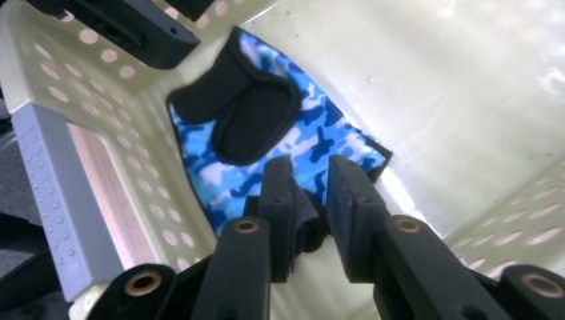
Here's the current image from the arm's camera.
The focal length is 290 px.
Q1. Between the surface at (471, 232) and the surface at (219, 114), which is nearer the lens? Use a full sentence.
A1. Between the surface at (219, 114) and the surface at (471, 232), the lens is nearest to the surface at (471, 232).

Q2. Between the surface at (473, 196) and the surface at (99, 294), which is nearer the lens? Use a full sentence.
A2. Between the surface at (99, 294) and the surface at (473, 196), the lens is nearest to the surface at (99, 294).

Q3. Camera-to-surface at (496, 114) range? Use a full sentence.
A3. The estimated depth of the surface at (496, 114) from the camera is 15.6cm.

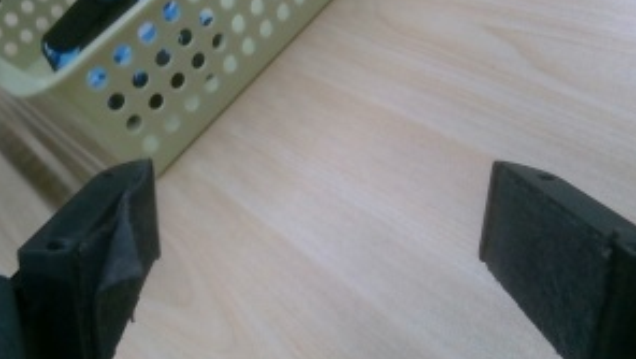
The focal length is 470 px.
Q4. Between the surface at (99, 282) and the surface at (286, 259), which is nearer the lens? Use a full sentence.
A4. Between the surface at (286, 259) and the surface at (99, 282), the lens is nearest to the surface at (99, 282).

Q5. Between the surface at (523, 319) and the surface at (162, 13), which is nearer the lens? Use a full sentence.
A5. Between the surface at (162, 13) and the surface at (523, 319), the lens is nearest to the surface at (523, 319).

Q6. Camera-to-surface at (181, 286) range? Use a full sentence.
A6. The estimated depth of the surface at (181, 286) from the camera is 20.4cm.

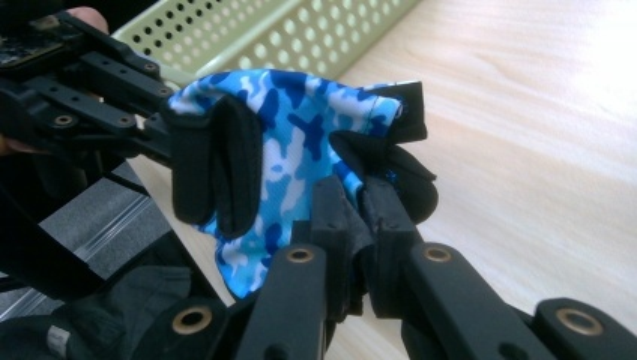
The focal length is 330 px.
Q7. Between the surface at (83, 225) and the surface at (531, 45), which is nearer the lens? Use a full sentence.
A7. Between the surface at (531, 45) and the surface at (83, 225), the lens is nearest to the surface at (531, 45).

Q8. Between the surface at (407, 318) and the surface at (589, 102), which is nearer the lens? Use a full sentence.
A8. Between the surface at (589, 102) and the surface at (407, 318), the lens is nearest to the surface at (407, 318).

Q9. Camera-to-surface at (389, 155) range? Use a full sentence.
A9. The estimated depth of the surface at (389, 155) from the camera is 10.2cm.

